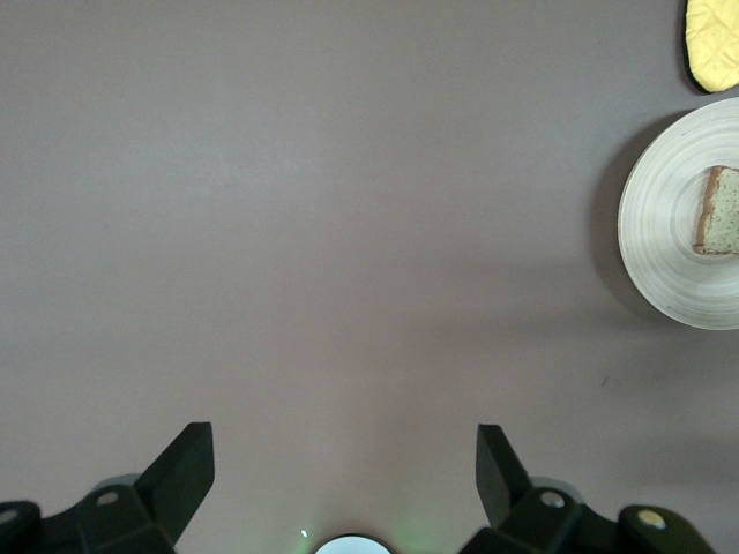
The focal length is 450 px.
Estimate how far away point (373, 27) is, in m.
0.58
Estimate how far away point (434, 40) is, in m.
0.58
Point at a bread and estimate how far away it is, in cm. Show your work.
Pixel: (718, 211)
Edge pixels: (716, 167), (716, 254)
Span in pixels = 254 - 167 = 87 px
Actual span ~ 11.4 cm
Distance from the camera = focal length * actual span / span in pixels = 450 * 11.4 / 87 = 59.0 cm
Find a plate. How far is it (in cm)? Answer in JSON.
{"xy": [665, 230], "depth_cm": 60.0}
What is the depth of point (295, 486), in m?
0.69
